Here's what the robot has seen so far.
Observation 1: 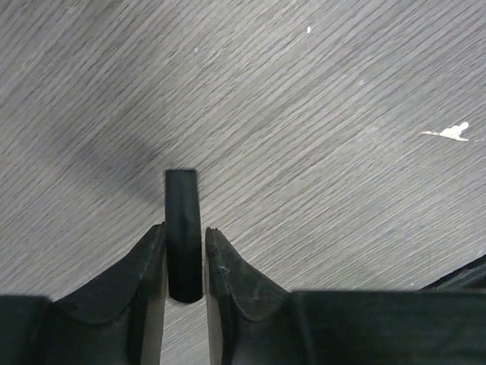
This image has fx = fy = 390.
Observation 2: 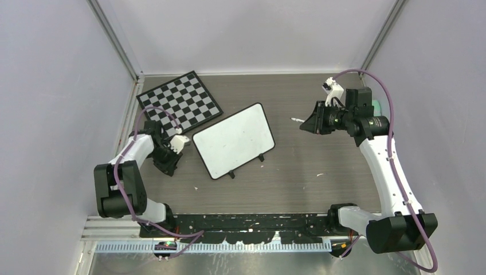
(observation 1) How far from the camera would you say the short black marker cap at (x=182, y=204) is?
5 inches
